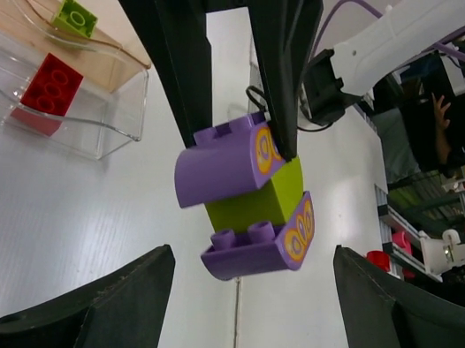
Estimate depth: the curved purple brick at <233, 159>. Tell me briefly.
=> The z-distance from the camera to the curved purple brick at <233, 159> is 11.8 cm.
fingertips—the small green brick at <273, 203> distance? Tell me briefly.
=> Right now, the small green brick at <273, 203> is 3.1 cm from the gripper tips.
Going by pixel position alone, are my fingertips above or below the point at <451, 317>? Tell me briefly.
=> In the photo, the fingertips are above the point at <451, 317>.
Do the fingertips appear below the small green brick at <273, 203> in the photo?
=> Yes.
